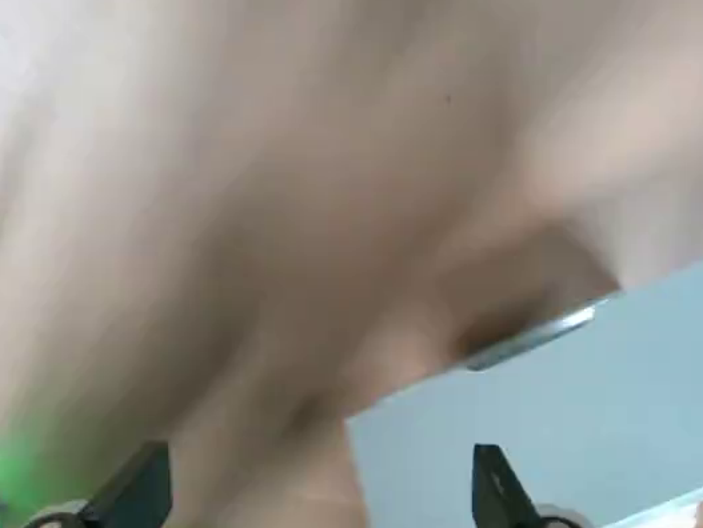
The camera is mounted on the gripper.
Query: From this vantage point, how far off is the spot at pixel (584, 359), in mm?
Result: Around 369 mm.
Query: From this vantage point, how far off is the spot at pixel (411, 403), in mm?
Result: Around 409 mm.
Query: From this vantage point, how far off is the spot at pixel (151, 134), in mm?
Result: Around 425 mm.
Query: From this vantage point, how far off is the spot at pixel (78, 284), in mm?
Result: Around 484 mm.
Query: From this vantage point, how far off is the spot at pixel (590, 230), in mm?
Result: Around 570 mm.
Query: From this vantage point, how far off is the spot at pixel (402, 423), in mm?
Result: Around 399 mm.
